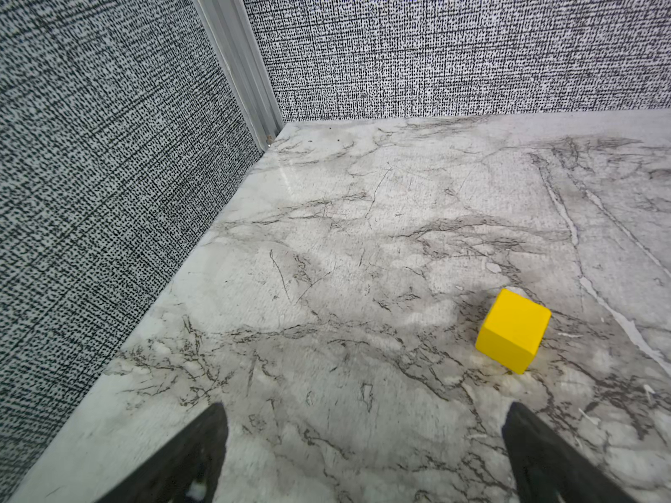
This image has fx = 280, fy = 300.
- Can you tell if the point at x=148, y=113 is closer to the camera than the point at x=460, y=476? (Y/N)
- N
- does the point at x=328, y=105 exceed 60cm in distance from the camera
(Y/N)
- N
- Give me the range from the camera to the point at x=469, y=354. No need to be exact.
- Roughly 17cm
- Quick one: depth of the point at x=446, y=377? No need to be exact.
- Roughly 17cm
